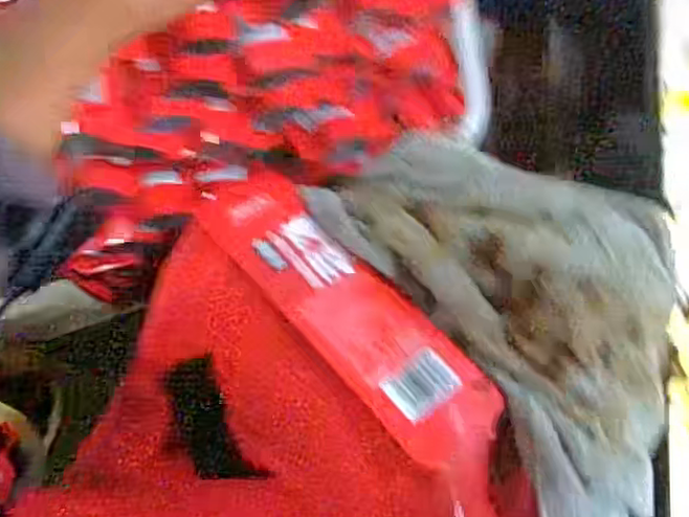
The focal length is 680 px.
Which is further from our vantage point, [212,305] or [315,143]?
[315,143]

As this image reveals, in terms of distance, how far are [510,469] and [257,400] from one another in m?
0.17

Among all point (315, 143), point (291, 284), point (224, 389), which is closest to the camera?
point (224, 389)

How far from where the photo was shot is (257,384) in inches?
16.95

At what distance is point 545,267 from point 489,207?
0.06 m

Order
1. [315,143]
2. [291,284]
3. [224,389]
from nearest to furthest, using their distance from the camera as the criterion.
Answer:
1. [224,389]
2. [291,284]
3. [315,143]

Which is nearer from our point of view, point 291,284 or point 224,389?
point 224,389

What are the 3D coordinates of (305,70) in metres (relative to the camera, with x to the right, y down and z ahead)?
(-0.032, -0.151, 0.545)

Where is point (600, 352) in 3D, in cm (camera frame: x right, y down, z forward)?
(17.1, 6.3, 45.3)

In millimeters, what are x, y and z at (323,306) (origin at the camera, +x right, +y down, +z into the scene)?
(-15, 33, 469)

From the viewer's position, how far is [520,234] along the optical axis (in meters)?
0.48

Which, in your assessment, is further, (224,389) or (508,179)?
(508,179)

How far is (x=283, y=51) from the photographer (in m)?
0.54

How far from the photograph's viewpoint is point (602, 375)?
45.2cm

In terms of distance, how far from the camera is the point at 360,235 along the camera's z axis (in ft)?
1.65

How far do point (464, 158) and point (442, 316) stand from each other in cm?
13.4

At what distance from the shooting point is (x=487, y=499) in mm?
426

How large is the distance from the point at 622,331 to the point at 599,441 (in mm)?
74

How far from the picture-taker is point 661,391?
1.550 feet

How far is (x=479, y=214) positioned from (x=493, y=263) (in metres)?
0.04

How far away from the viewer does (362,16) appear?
0.56 meters

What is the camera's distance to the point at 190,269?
1.580ft

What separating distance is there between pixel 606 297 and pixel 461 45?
0.910 feet
